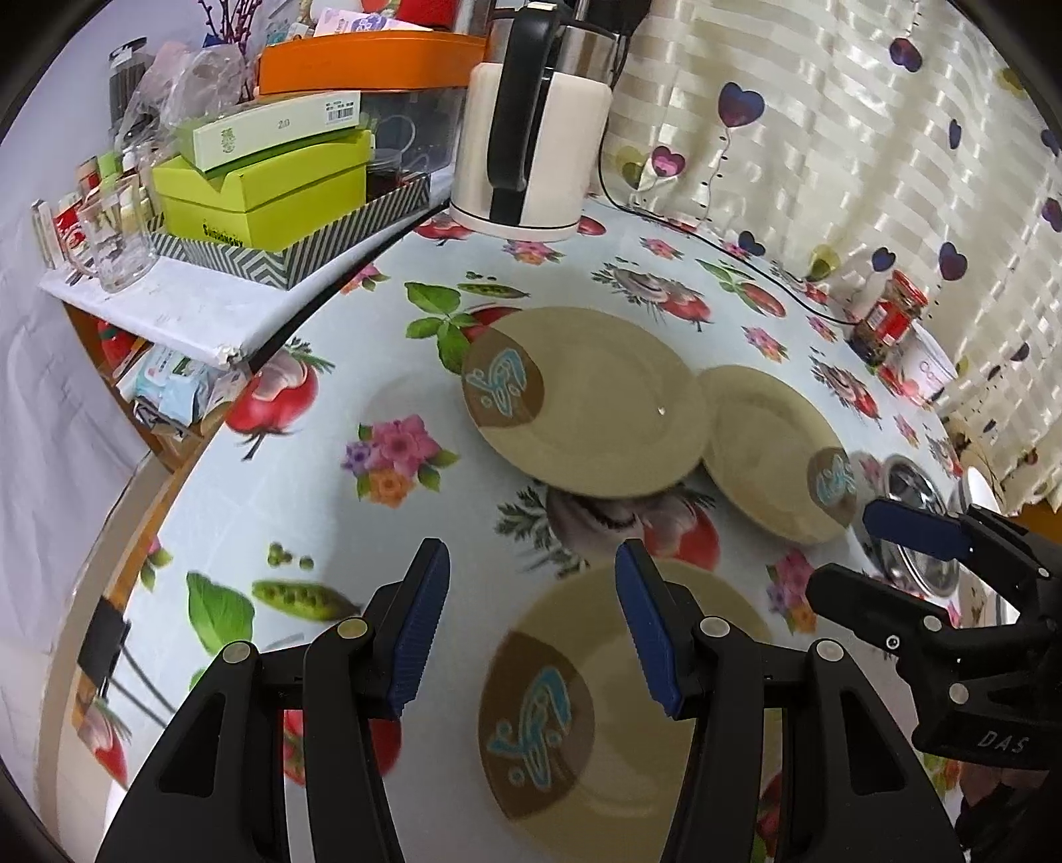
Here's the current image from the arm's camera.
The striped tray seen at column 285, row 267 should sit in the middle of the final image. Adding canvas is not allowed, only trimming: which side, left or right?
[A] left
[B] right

B

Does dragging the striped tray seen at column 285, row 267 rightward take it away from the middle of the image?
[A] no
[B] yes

A

